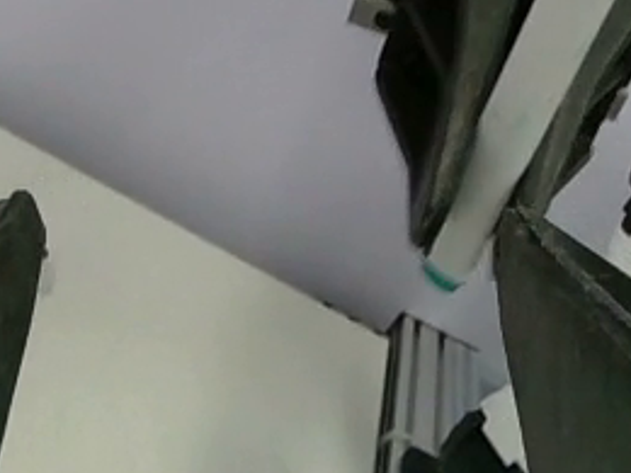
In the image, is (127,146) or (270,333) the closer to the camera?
(270,333)

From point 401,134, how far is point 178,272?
676mm

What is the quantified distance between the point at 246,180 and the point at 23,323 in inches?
32.07

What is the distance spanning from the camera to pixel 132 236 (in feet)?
2.927

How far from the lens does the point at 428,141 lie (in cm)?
21.3

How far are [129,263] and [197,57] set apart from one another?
205 millimetres

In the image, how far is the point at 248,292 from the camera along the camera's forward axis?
92.0 centimetres

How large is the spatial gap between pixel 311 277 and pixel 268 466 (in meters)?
0.276

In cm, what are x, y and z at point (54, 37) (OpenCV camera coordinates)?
(-25.4, -19.3, 90.4)

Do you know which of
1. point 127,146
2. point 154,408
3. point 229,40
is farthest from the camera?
point 127,146

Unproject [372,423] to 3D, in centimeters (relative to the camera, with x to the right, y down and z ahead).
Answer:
(5.0, 16.3, 87.1)

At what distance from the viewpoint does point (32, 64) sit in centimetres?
92.1

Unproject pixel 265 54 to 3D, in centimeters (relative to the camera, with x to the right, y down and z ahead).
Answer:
(-4.7, -17.3, 88.7)

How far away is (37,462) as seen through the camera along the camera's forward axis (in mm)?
663

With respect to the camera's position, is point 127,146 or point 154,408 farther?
point 127,146

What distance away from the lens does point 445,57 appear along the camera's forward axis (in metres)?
0.216

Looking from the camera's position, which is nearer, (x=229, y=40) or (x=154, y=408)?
(x=154, y=408)

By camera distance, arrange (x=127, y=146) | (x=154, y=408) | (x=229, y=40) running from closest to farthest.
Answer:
(x=154, y=408) → (x=229, y=40) → (x=127, y=146)

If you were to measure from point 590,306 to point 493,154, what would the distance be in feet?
0.298

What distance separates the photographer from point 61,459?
0.675 metres

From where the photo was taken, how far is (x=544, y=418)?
0.406ft

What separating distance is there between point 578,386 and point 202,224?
2.927 feet

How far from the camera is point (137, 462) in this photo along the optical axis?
707 millimetres
